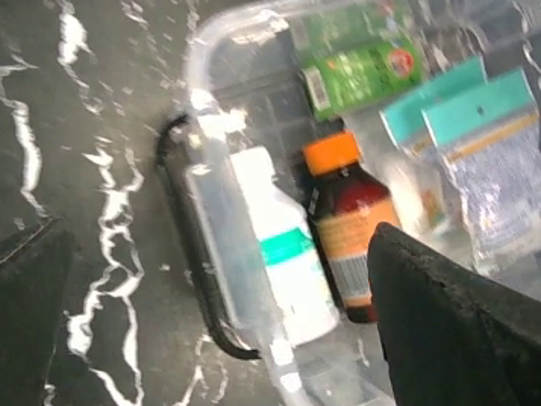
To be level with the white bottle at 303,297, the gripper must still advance 5.5 cm.
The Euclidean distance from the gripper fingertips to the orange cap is 17.5 cm.
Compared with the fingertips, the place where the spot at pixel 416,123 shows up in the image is higher.
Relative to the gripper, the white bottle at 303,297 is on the right.
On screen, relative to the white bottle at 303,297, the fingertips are higher.
